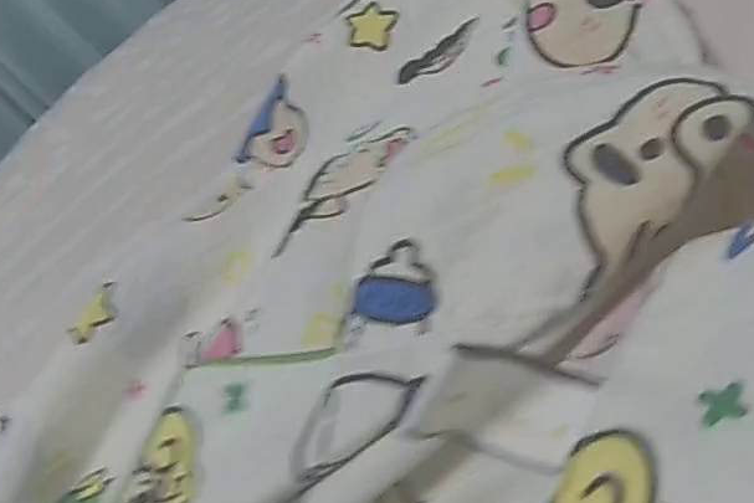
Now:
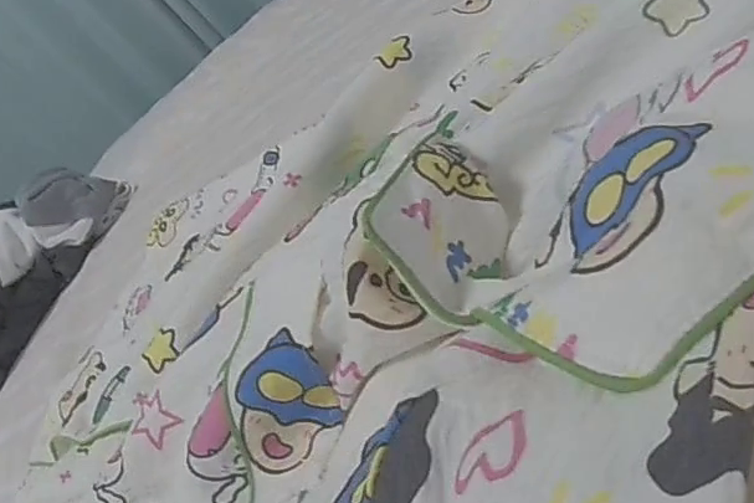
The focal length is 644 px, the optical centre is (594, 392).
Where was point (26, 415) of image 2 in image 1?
out of view
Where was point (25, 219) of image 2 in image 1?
out of view
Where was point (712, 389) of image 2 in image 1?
moved
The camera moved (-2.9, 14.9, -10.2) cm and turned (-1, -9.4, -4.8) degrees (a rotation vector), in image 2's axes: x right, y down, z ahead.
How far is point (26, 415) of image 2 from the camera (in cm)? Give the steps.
Same point in image 1: out of view, so can't triangulate
Estimated depth ≈ 46.4 cm
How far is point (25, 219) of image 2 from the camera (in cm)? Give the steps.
Same point in image 1: out of view, so can't triangulate
Estimated depth ≈ 61.8 cm
